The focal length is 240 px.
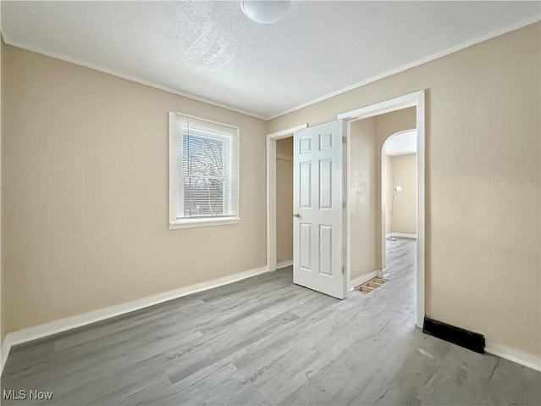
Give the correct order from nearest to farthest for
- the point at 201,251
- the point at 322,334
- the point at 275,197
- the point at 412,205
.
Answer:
the point at 322,334 < the point at 201,251 < the point at 275,197 < the point at 412,205

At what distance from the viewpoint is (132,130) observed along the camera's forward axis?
8.65ft

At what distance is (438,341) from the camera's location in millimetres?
2078

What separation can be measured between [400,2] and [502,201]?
1.67m

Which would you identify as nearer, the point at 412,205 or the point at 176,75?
the point at 176,75

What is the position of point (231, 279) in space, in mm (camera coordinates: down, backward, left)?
(1136, -3540, 581)

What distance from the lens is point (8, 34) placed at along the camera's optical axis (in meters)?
1.90

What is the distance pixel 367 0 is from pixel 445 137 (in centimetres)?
134

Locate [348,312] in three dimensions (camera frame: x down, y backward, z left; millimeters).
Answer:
(1194, -2592, -850)

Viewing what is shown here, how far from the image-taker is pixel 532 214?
1.77m

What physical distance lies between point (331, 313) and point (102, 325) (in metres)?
2.32

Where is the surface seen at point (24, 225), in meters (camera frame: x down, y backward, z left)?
(0.19, -2.06, 2.14)

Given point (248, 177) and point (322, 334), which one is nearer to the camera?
point (322, 334)

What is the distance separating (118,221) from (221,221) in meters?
1.26

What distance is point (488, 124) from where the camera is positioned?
6.36ft

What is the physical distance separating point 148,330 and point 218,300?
2.73 ft

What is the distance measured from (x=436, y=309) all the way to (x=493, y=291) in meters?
0.47

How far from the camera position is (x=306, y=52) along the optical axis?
7.04 feet

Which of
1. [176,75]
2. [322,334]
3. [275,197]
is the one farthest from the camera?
[275,197]

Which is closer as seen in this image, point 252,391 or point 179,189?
point 252,391

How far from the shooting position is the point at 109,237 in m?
2.49

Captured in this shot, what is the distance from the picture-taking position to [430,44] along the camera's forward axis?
2.05 meters

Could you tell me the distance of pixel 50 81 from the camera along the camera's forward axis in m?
2.17
